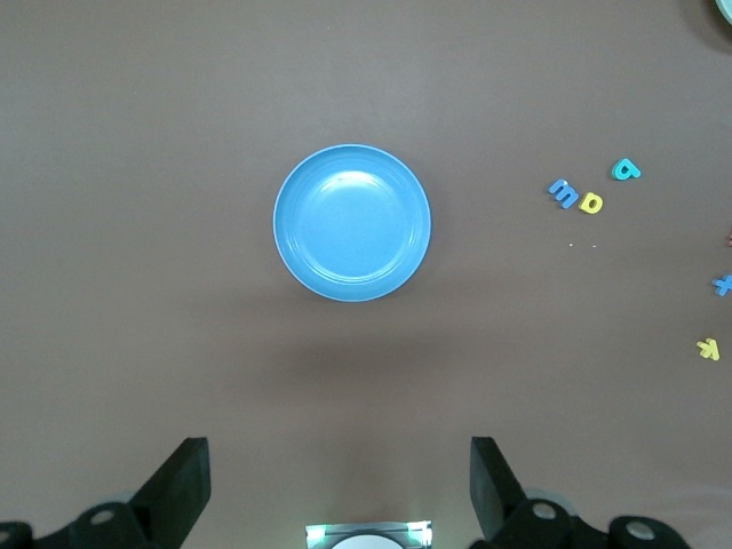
measured distance the spot at pixel (454, 64) to the spot at pixel (460, 220) (m): 0.192
range to the spot at pixel (176, 380) (m): 0.625
camera range to the spot at pixel (555, 190) (m): 0.573
camera depth of the spot at pixel (490, 190) (m): 0.577
the spot at pixel (460, 220) depth estimate (m): 0.584
distance from camera to the spot at pixel (666, 142) (m): 0.568
